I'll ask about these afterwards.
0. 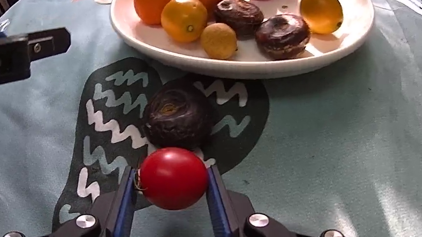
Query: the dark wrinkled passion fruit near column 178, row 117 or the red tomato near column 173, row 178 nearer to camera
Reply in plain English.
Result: Checking the dark wrinkled passion fruit near column 178, row 117 against the red tomato near column 173, row 178, the one with less depth is the red tomato.
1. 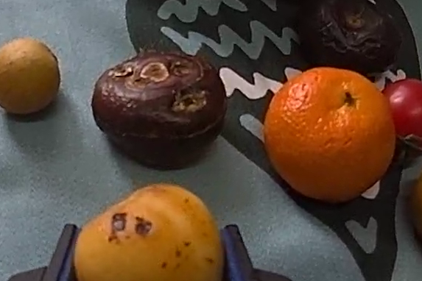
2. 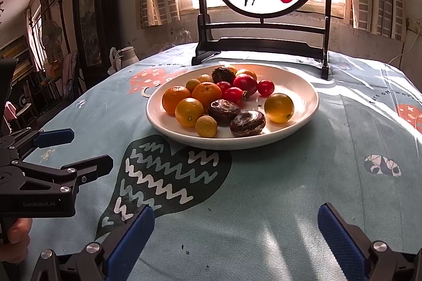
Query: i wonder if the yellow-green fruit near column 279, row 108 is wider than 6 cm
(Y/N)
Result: N
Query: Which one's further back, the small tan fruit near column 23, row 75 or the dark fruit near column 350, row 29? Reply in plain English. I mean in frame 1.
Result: For the small tan fruit near column 23, row 75 versus the dark fruit near column 350, row 29, the deeper object is the dark fruit.
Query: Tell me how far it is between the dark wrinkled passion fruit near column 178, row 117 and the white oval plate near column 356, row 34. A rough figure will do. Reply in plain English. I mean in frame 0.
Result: The Euclidean distance from the dark wrinkled passion fruit near column 178, row 117 to the white oval plate near column 356, row 34 measures 14 cm.
